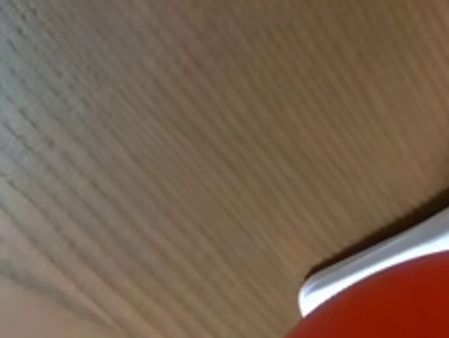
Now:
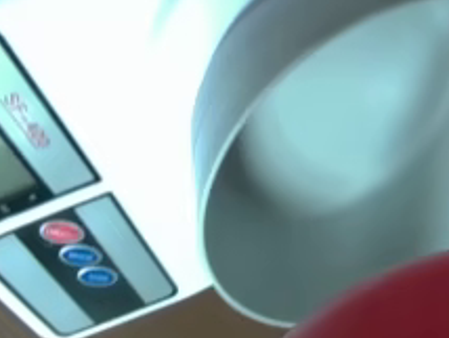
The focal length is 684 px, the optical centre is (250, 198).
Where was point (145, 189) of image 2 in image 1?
out of view
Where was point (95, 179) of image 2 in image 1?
out of view
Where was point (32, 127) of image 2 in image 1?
out of view
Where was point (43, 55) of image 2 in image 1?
out of view
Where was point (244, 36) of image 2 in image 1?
out of view
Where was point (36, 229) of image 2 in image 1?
out of view
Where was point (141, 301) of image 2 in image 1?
out of view
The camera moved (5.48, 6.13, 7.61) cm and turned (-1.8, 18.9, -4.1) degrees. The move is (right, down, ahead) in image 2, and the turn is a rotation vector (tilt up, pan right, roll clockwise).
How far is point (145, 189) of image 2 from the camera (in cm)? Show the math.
Same point in image 1: out of view, so can't triangulate
Depth by eye: about 24.3 cm
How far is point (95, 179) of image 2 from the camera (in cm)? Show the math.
Same point in image 1: out of view, so can't triangulate
Depth by eye: about 23.4 cm
